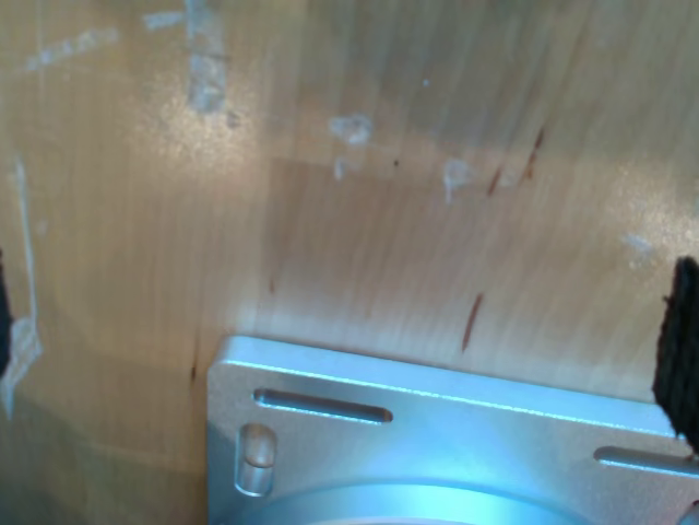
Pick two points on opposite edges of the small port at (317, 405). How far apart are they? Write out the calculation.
Actual size ≈ 3.3 cm
Edges: (253, 395), (392, 418)
Size in the image = √((392 - 253)² + (418 - 395)²) = 141 px
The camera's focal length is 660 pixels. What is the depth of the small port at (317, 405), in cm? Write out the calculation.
Depth = focal length × actual size / size in the image = 660 × 3.3 / 141 = 15.4 cm
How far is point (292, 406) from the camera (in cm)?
15.6
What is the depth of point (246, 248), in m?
0.14
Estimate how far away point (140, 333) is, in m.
0.15
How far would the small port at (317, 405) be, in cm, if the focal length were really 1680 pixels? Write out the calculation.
Depth = focal length × actual size / size in the image = 1680 × 3.3 / 141 = 39.3 cm
